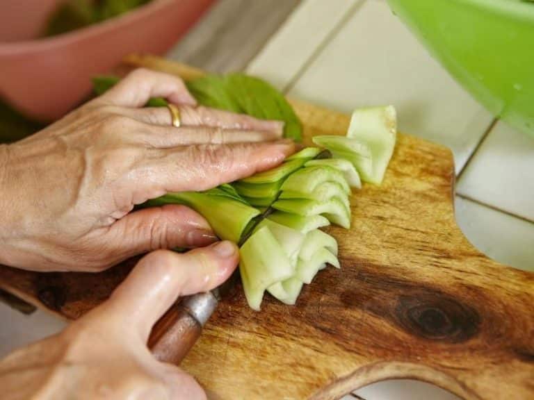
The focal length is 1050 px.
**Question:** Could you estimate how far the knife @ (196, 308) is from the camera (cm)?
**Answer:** 62.2 centimetres, roughly.

